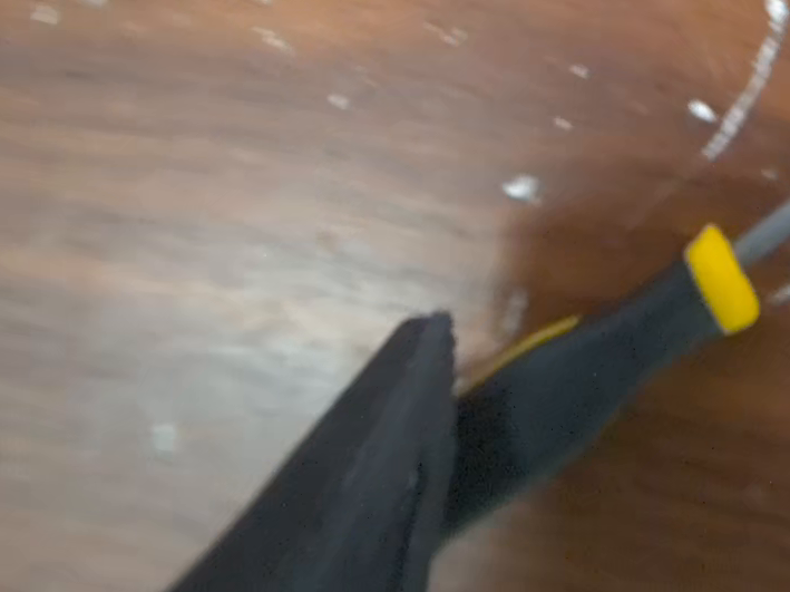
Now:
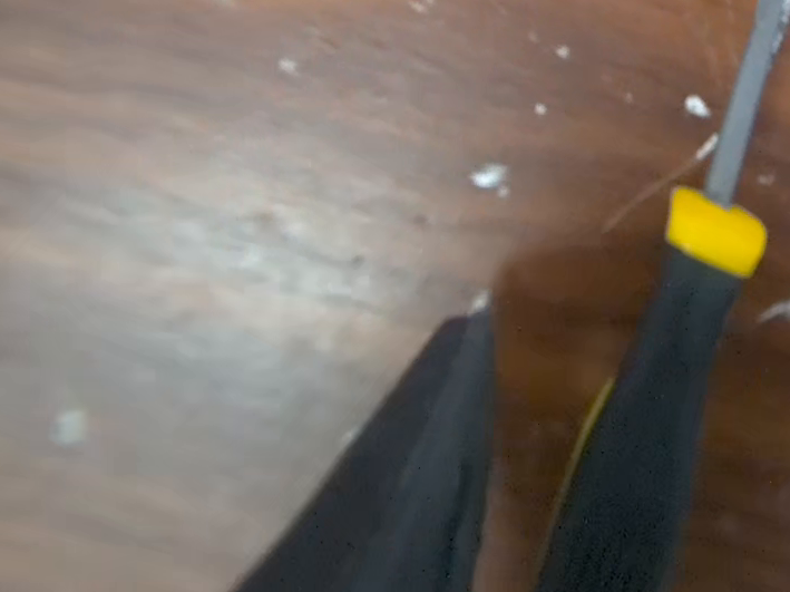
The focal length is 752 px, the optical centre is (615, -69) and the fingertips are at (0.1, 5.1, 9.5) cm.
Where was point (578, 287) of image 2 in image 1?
[603, 282]
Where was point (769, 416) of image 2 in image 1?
[786, 390]
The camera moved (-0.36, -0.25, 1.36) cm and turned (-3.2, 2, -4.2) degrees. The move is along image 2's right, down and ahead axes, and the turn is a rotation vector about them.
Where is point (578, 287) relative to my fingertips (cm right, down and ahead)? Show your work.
In image 1: (603, 282)
Lens distortion: small
With the camera's turn undone = (603, 282) rotated by (3.2, -2, 4.2) degrees = (554, 230)
Shift in y = 230 - 287 = -57 px
Pixels from centre = 230 - (-69) = 299 px
Depth = (focal length · move down - pixels from centre · move ahead) / shift = (752 · (-0.25) - 299 · 1.36) / (-57) = (-188 - 406.64) / (-57) = -594.64 / (-57) = 10.4 cm
Right of the camera ≈ -0.5 cm
Down from the camera ≈ 4.6 cm
Offset = (right, down, depth) - fingertips = (-0.5, 4.6, 10.4) - (0.1, 5.1, 9.5) = (-0.6, -0.5, 0.9) cm
Between the fingers? maybe
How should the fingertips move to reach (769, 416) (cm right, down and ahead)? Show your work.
In image 1: (786, 390)
Lens distortion: small
With the camera's turn undone = (786, 390) rotated by (3.2, -2, 4.2) degrees = (722, 341)
Shift in y = 341 - 416 = -75 px
Pixels from centre = 341 - (-69) = 410 px
Depth = (focal length · move down - pixels from centre · move ahead) / shift = (752 · (-0.25) - 410 · 1.36) / (-75) = (-188 - 557.6) / (-75) = -745.6 / (-75) = 9.9 cm
Right of the camera ≈ 2.0 cm
Down from the camera ≈ 6.0 cm
Offset = (right, down, depth) - fingertips = (2.0, 6.0, 9.9) - (0.1, 5.1, 9.5) = (1.9, 0.9, 0.4) cm
Between the fingers? maybe
